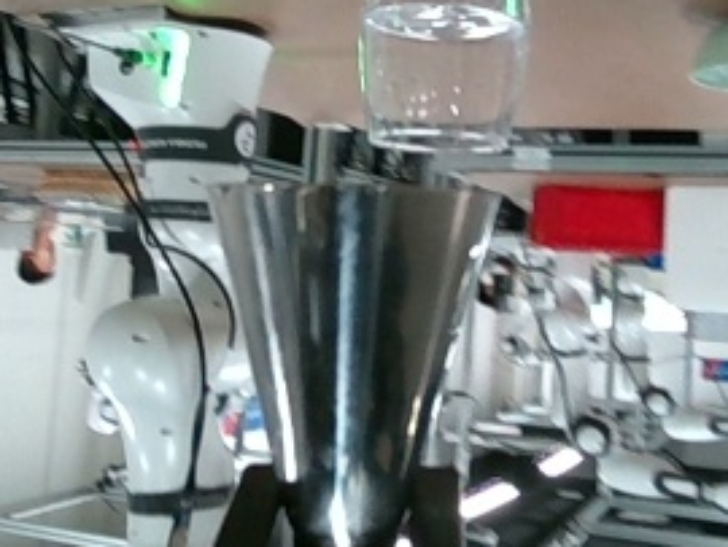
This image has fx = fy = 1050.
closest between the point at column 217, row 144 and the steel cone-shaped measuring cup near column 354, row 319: The steel cone-shaped measuring cup near column 354, row 319.
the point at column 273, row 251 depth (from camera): 13.1 centimetres.
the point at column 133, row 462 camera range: 107.3 centimetres.
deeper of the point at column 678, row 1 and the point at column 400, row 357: The point at column 678, row 1.
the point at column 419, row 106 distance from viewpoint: 46.0 centimetres.
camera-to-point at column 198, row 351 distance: 103.8 centimetres.
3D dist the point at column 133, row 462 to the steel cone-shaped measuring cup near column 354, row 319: 98.7 centimetres.
